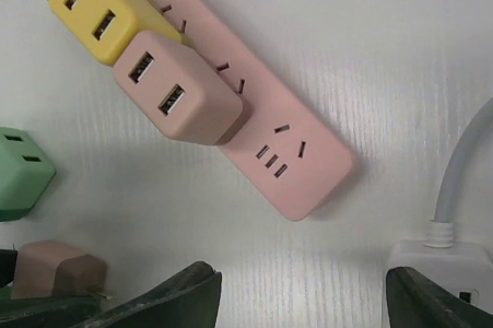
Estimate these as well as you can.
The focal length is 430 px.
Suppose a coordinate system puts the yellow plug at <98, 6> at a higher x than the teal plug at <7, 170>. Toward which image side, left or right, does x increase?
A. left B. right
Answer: B.
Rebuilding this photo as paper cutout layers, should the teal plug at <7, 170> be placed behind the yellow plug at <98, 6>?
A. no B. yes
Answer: B.
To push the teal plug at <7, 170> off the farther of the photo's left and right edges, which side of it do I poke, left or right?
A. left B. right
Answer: A.
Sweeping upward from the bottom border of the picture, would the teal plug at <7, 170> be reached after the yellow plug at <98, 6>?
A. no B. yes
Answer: A.
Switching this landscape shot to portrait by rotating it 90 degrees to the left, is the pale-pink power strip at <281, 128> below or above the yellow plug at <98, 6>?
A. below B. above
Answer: B.
